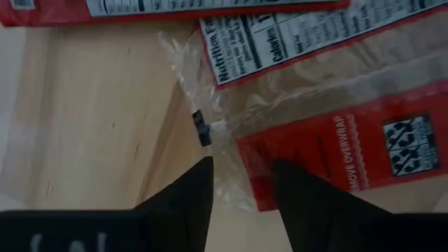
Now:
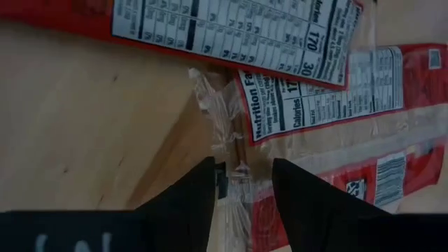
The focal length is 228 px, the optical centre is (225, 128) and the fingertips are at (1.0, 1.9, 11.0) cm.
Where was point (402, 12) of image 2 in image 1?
out of view
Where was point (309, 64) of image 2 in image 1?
out of view
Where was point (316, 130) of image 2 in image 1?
[309, 59]
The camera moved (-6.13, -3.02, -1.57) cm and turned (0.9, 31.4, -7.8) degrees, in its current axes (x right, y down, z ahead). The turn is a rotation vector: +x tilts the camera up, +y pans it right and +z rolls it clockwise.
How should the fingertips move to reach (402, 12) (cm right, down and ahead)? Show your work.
Match in image 1: out of view, so can't triangulate
Depth ≈ 14.9 cm
Right of the camera ≈ 11.7 cm
Down from the camera ≈ -7.7 cm
From the fingertips = (right, down, depth) − fingertips = (11.7, -7.7, 14.9) − (1.0, 1.9, 11.0) = (10.7, -9.6, 3.9) cm
If I closed now, would that point be between the fingertips? no
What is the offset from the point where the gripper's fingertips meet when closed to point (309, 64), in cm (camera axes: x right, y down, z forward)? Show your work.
Match in image 1: out of view, so can't triangulate
Depth ≈ 10.8 cm
Right of the camera = (x − centre x) × depth / focal length = (309 − 225) × 10.8 / 228 = 4.0 cm
Down from the camera = (y − centre y) × depth / focal length = (64 − 128) × 10.8 / 228 = -3.0 cm
From the fingertips = (right, down, depth) − fingertips = (4.0, -3.0, 10.8) − (1.0, 1.9, 11.0) = (3.0, -4.9, -0.2) cm
If I closed now, would that point be between the fingertips? no
